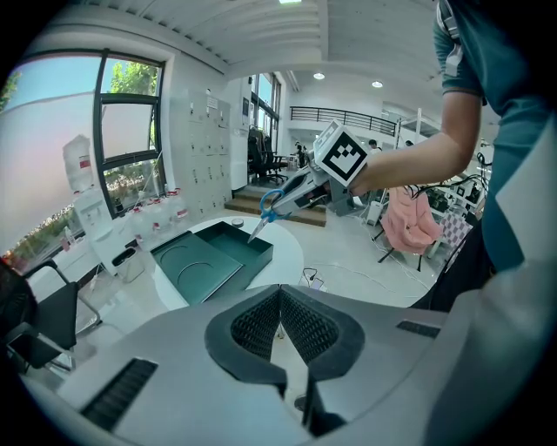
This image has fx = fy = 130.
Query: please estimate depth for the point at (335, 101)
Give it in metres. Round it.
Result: Depth: 5.8 metres.
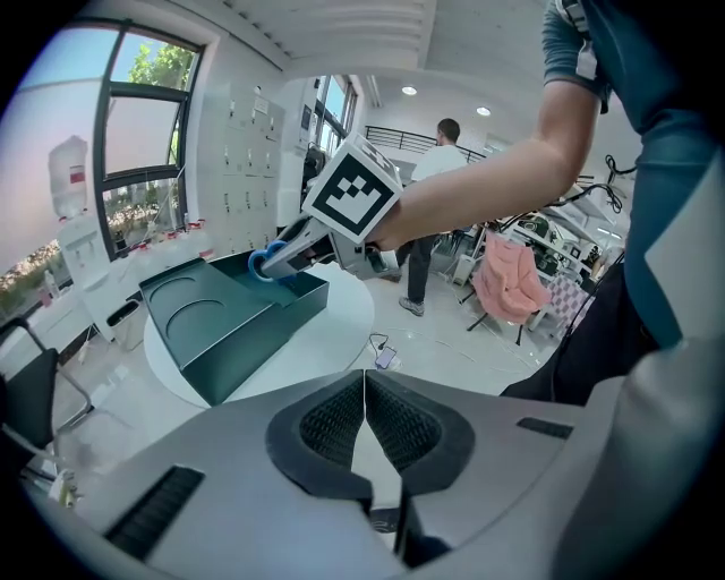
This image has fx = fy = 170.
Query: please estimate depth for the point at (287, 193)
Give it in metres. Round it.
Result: Depth: 2.4 metres.
